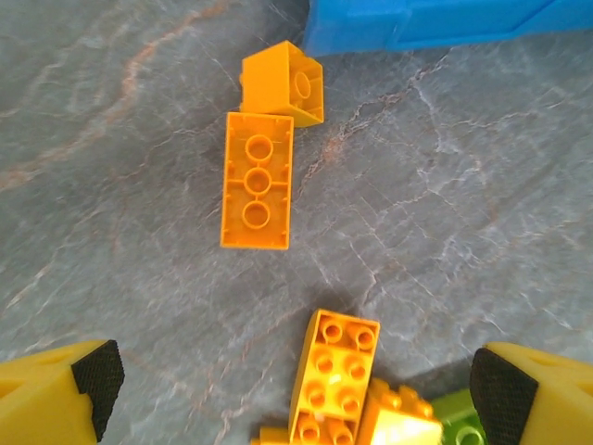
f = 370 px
5 centimetres forward along the gripper axis — would that still leave it short of the long orange brick at 257,181?
yes
2.8 centimetres forward along the gripper axis — would that still leave it short of the orange studded brick at 334,375?
yes
20 centimetres forward along the gripper axis — would that still leave it short of the blue bin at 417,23?
no
7 centimetres forward along the gripper axis — would that still leave it short of the square orange brick at 283,83?
yes
Is the orange studded brick at 334,375 leftward or rightward of the gripper? Tell me briefly.
right
Compute the up-down displacement of the square orange brick at 283,83 from the gripper's pointing axis in the gripper's own frame. Tell me briefly.
Target offset 5.7 centimetres up.
Up or down from the gripper's aim in the wrist cam: how far to the blue bin? Answer in a sentence.
It's 8.2 centimetres up.
How far do I need to slide sideways to line up with the long orange brick at 257,181? Tell me briefly.
Looks like 1.9 centimetres to the left.
